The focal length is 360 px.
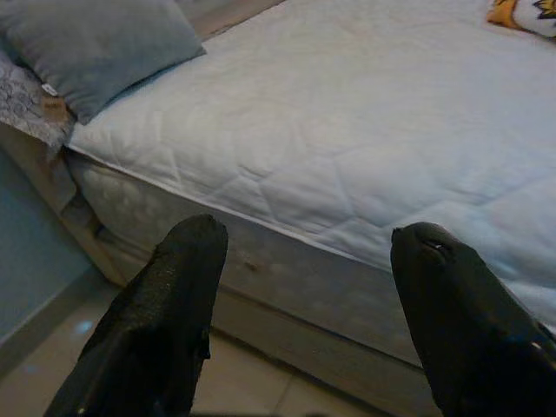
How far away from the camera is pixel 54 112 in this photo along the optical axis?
2.375ft

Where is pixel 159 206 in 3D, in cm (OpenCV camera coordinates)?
(-22.6, -0.6, 65.8)

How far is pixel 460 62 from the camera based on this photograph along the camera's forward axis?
0.615 metres

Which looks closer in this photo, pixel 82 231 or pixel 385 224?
pixel 385 224

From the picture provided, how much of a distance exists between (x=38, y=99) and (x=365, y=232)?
2.277ft

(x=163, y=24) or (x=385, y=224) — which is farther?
(x=163, y=24)

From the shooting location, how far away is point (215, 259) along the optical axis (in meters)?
0.093

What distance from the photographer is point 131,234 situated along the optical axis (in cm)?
82.4

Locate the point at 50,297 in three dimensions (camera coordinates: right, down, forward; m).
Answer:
(-0.671, 0.256, 1.025)

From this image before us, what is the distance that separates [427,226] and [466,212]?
0.349m

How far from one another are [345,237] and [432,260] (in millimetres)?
395

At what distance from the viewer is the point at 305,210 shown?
0.488 metres

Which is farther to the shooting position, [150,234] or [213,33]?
[213,33]

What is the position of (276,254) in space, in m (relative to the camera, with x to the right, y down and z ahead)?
(-0.006, 0.071, 0.563)

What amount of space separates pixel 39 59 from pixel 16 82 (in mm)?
65

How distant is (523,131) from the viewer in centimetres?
43.5

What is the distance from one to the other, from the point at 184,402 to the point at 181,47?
986 mm

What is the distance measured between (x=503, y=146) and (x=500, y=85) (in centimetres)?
16.3

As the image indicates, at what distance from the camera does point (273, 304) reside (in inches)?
27.18

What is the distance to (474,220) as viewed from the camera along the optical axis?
389mm

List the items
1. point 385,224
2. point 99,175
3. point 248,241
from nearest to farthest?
point 385,224, point 248,241, point 99,175

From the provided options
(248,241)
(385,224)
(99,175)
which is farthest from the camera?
(99,175)

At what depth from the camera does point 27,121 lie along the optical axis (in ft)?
2.246
